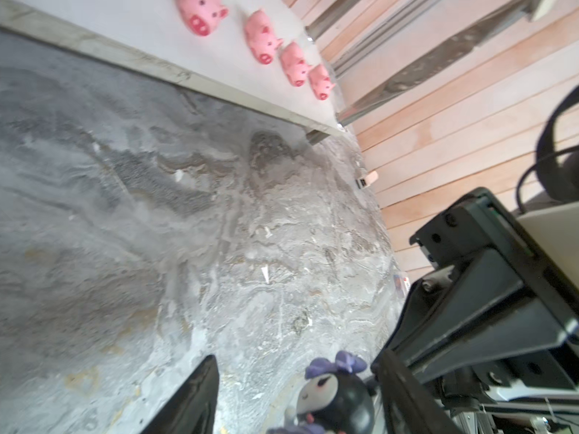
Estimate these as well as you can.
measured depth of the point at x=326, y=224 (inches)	16.5
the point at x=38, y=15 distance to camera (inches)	5.0
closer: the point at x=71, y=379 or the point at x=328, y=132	point at x=71, y=379
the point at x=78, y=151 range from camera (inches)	7.0
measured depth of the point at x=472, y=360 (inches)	4.2
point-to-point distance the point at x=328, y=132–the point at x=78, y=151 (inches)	13.0
